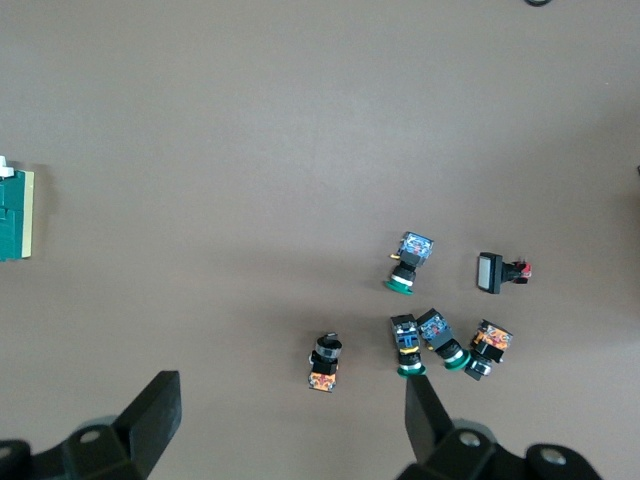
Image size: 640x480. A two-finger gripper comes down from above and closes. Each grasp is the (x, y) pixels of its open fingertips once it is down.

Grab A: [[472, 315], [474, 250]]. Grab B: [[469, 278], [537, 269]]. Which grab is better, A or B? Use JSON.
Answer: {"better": "B", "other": "slips"}

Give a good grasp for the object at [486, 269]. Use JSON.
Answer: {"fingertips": [[491, 300], [500, 242]]}

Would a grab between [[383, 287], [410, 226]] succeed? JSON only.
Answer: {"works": true}

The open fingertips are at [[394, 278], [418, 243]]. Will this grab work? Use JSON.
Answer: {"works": false, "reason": "too_narrow"}

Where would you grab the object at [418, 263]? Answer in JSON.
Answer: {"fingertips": [[387, 252], [425, 269]]}

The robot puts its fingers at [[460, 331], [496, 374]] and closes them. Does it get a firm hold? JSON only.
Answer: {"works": true}

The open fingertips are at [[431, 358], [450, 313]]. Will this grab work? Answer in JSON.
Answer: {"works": true}

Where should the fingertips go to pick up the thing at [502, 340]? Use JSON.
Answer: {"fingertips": [[437, 368], [443, 305]]}

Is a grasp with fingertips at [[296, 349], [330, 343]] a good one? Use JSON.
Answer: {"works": false, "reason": "finger_hits_object"}

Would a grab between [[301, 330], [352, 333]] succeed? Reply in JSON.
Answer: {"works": false, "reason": "slips"}

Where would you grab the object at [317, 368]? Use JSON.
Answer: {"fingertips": [[303, 355], [344, 362]]}

